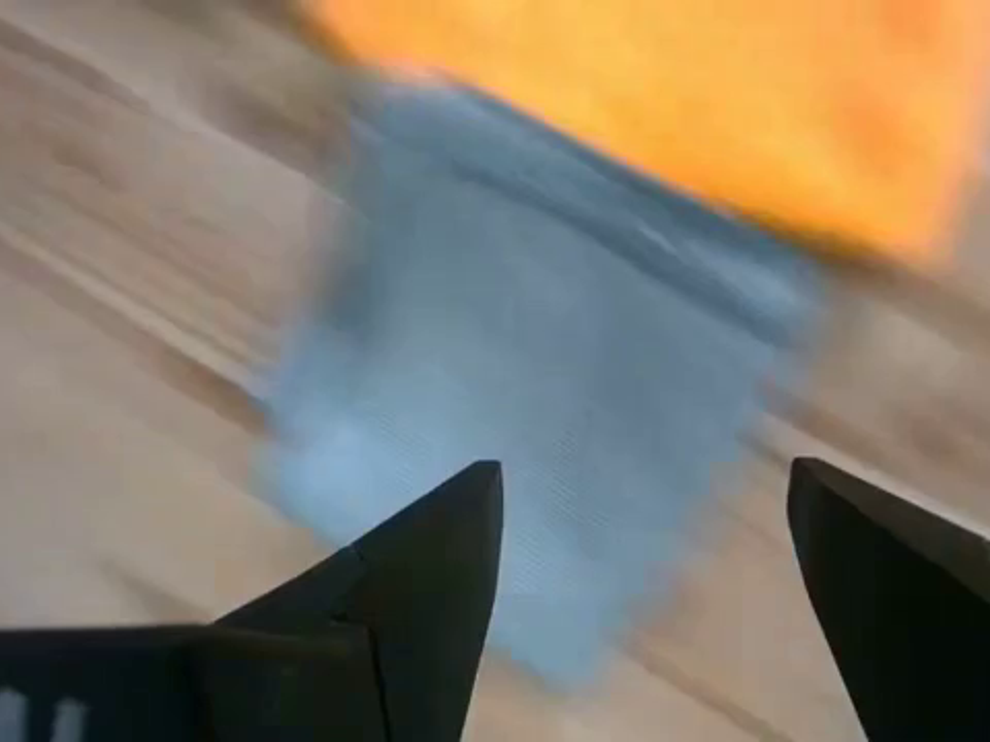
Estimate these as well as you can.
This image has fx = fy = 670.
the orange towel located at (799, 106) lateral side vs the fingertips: right
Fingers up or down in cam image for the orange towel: up
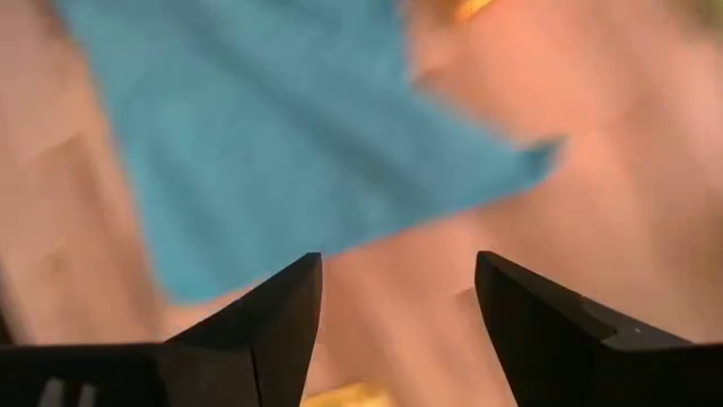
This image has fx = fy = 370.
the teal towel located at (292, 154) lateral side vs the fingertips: left
